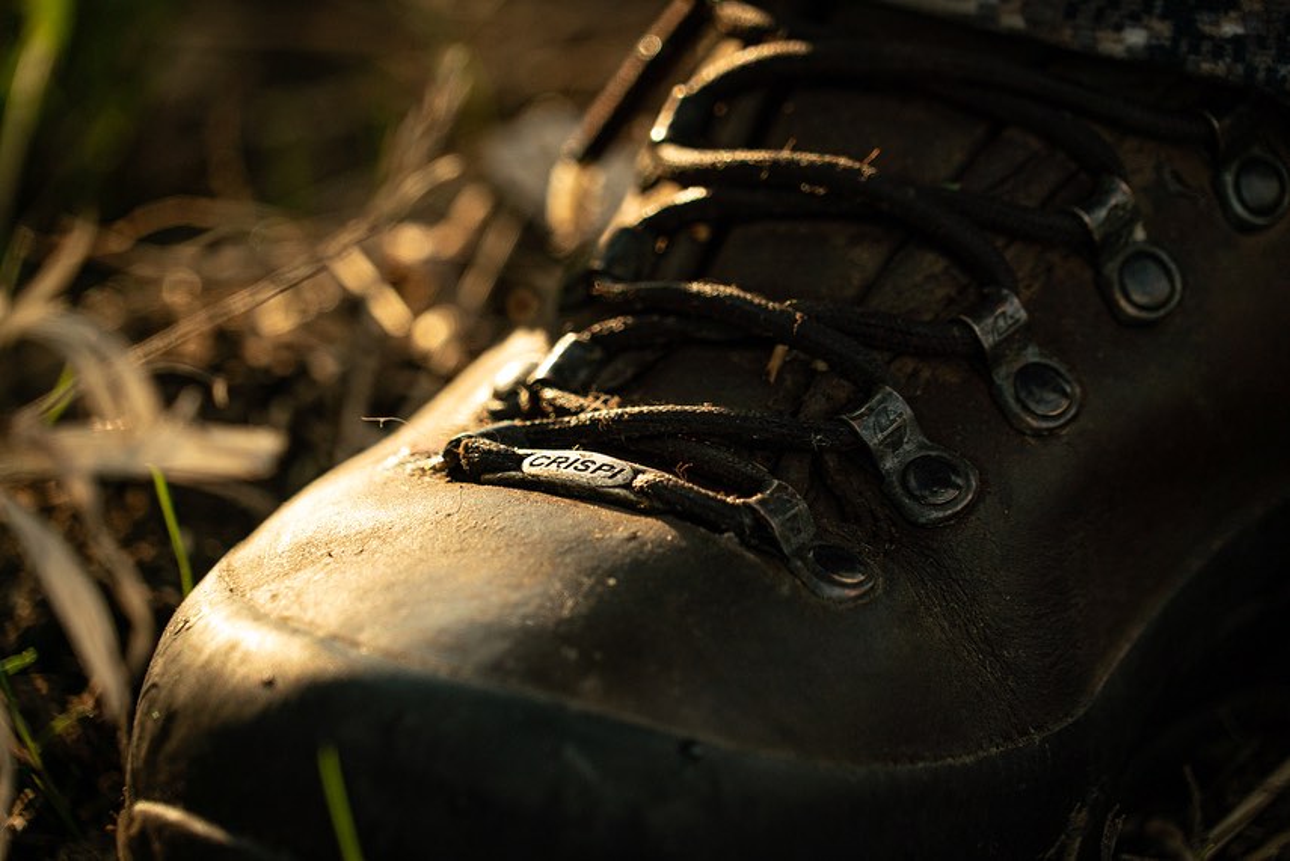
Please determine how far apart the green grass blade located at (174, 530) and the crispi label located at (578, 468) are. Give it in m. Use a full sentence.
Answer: Taking depth into account, the green grass blade located at (174, 530) and the crispi label located at (578, 468) are 0.08 meters apart.
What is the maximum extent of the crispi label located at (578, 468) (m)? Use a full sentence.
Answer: The longest visible dimension of the crispi label located at (578, 468) is 0.02 meters.
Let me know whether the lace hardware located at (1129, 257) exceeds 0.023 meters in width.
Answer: No.
